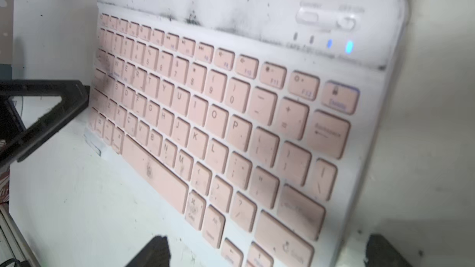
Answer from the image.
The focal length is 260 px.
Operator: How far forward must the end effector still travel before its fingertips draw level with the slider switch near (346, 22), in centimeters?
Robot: 4.2 cm
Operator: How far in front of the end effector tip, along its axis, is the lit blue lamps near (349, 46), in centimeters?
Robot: 3.8 cm
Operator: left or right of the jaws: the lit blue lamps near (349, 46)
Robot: right
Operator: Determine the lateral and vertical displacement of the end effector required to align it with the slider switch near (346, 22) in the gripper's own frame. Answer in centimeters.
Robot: 3.0 cm right, 6.8 cm up
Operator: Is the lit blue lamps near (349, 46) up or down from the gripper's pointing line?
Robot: up
